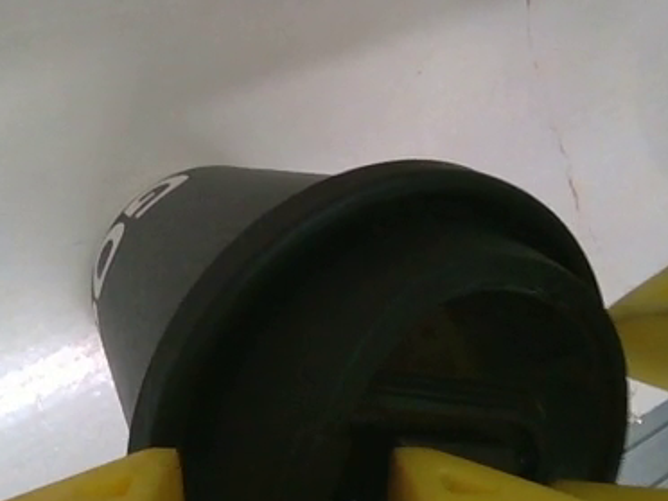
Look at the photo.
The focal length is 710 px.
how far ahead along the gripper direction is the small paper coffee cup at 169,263 Something like 0.051 m.
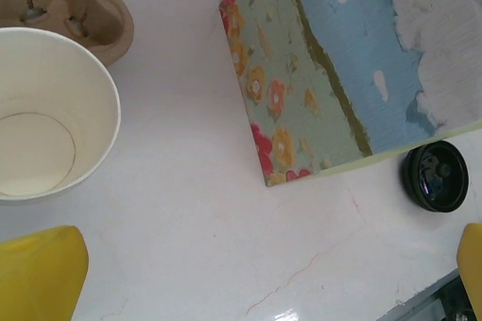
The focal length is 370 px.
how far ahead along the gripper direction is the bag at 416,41 Something like 0.129 m.
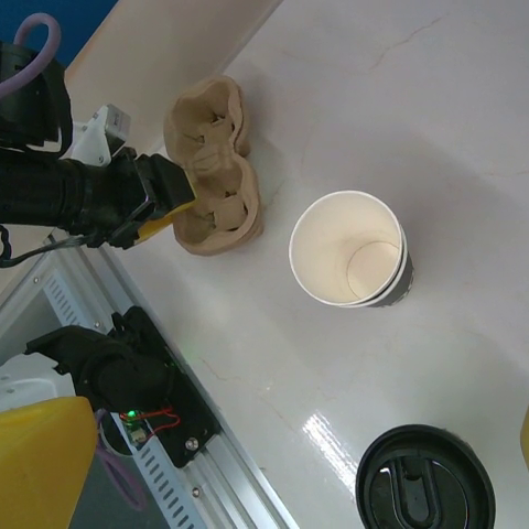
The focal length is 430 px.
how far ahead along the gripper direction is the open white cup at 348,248 Something like 0.309 m.
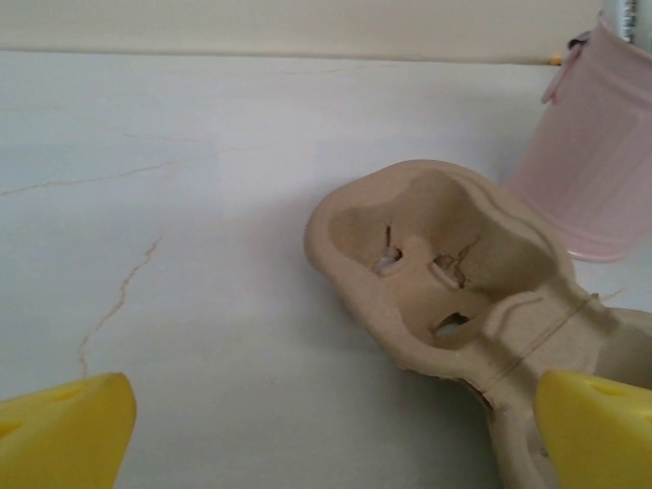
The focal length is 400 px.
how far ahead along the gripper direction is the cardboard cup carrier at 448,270 Something like 0.121 m.
